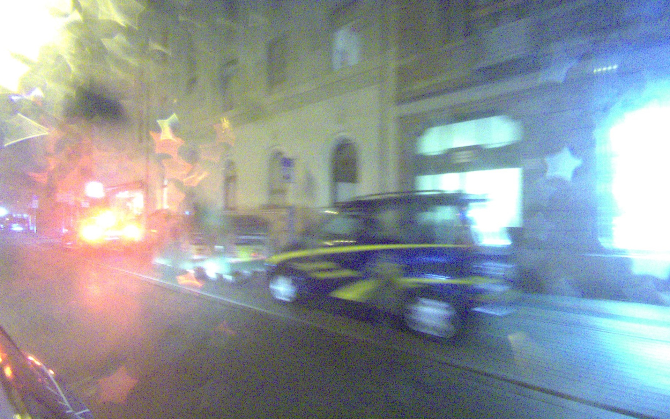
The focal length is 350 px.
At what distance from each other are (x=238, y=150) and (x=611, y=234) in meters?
11.3

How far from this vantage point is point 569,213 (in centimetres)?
612

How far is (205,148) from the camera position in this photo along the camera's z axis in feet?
48.7

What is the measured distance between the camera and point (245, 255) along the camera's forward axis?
24.2 feet

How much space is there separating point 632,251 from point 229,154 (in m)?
12.2

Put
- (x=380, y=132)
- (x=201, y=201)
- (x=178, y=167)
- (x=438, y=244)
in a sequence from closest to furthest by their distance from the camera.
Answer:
(x=438, y=244), (x=380, y=132), (x=201, y=201), (x=178, y=167)

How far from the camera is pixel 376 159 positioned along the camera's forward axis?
29.6 ft

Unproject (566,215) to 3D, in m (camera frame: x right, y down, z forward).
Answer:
(4.18, 0.13, 6.16)

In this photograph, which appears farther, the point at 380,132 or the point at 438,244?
the point at 380,132

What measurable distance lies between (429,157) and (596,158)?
3154mm

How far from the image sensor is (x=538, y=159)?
21.3 ft

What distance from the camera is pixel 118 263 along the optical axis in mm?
10721

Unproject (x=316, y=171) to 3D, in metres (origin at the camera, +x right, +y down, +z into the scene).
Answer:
(-0.40, -1.07, 10.51)

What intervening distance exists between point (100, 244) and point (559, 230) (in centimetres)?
1427

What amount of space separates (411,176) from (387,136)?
1.24 metres

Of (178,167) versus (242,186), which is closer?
(242,186)

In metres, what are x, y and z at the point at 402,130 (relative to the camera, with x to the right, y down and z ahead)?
(1.76, -1.82, 8.40)

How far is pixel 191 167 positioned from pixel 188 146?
0.97 metres

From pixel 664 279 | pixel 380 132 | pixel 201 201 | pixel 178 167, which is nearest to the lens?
pixel 664 279

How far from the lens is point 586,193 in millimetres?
5972

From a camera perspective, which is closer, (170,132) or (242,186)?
(242,186)

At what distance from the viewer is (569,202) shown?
6122 mm

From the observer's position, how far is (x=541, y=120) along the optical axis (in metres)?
6.42
